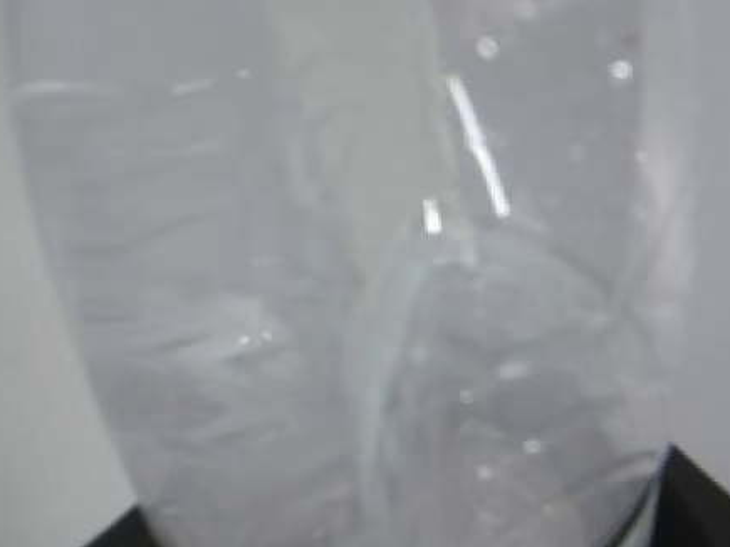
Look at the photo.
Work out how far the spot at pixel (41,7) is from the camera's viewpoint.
It's 25.6 cm away.
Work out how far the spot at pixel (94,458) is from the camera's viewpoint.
It's 29.7 cm away.
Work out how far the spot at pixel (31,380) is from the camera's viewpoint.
It's 26.7 cm away.
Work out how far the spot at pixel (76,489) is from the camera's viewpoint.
It's 28.4 cm away.
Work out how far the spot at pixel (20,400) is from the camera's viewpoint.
It's 26.2 cm away.
